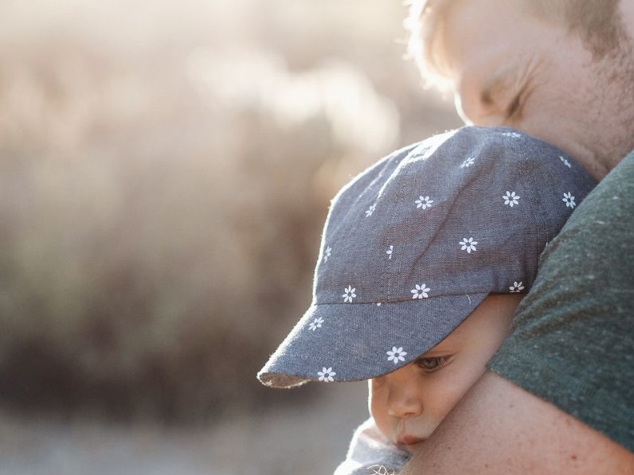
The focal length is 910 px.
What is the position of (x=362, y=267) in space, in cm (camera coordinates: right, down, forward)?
(7, 4, 135)

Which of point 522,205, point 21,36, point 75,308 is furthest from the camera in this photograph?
point 21,36

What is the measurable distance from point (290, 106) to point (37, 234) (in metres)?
2.46

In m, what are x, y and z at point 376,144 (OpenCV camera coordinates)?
(0.50, -0.79, 7.62)

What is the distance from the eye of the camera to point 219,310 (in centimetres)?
620

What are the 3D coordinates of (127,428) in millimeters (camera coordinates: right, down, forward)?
(-1210, 1218, 5792)

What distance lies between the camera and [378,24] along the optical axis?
13.4 m

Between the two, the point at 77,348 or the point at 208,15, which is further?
the point at 208,15

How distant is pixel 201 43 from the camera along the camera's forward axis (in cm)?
1136

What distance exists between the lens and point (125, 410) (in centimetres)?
595

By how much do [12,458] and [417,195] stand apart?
15.0 ft

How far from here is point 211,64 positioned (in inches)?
381

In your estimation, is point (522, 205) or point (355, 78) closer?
point (522, 205)

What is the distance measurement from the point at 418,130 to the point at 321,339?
29.8 ft

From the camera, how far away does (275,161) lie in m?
7.14

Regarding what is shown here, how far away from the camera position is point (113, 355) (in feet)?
19.4

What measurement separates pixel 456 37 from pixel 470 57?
2.7 inches

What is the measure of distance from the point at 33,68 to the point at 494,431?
971 centimetres

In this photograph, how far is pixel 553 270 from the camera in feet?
3.65

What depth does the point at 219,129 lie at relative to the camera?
7.22 meters

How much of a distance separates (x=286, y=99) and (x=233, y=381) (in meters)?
2.66

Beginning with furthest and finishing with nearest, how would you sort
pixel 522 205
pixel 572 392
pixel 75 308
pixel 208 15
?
pixel 208 15 → pixel 75 308 → pixel 522 205 → pixel 572 392

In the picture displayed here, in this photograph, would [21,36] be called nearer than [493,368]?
No
